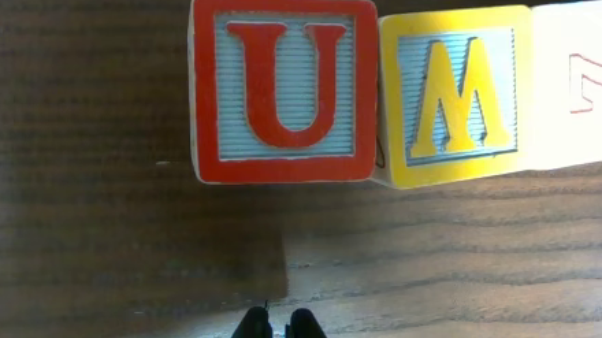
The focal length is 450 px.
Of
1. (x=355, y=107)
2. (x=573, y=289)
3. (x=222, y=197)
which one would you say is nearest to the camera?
(x=355, y=107)

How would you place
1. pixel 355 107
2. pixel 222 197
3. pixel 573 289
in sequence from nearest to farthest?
pixel 355 107 < pixel 222 197 < pixel 573 289

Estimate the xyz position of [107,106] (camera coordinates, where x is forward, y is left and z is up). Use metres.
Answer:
(0.093, 0.041, 0.013)

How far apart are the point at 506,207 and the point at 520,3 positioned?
0.176ft

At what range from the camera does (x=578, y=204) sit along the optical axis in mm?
130

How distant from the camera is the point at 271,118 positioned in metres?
0.073

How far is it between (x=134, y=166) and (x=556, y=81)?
3.67 inches

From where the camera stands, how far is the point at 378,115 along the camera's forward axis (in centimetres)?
8.1

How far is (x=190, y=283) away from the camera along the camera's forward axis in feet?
0.336

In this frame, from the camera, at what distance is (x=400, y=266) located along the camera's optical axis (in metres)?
0.117

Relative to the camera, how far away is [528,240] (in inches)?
5.00

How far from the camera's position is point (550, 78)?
9.8 centimetres

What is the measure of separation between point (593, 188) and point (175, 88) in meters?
0.119

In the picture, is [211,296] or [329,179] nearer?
[329,179]

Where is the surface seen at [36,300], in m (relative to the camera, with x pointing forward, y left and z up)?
(0.094, 0.058, -0.029)

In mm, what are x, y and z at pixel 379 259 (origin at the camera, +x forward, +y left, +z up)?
(115, -20, -23)

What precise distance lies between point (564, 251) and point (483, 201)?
0.032m

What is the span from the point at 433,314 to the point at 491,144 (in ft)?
0.188

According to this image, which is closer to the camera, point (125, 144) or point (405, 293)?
point (125, 144)

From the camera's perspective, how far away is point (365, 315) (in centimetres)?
11.6

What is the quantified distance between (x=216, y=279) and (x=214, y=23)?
0.198 ft

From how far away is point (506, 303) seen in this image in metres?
0.127

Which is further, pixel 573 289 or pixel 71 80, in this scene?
pixel 573 289
